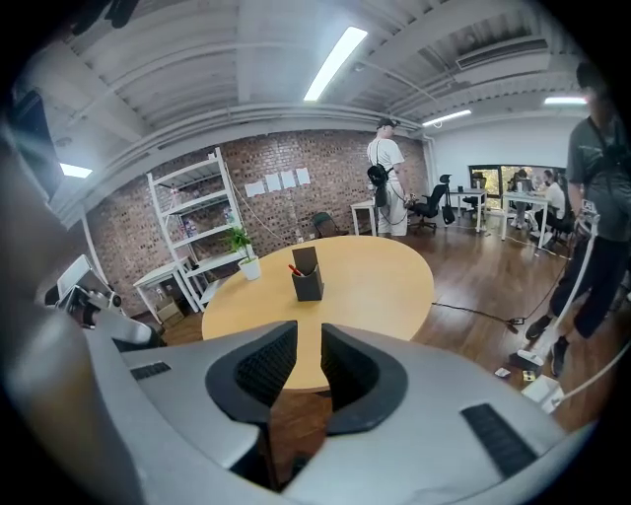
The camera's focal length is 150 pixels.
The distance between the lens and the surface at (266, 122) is 76.4 in.
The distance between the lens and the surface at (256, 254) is 95.4 in.
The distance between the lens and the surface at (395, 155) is 53.5 in.
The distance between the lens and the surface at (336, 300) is 16.9 in.
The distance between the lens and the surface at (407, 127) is 106.5 in.
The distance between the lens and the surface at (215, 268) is 87.0 in.
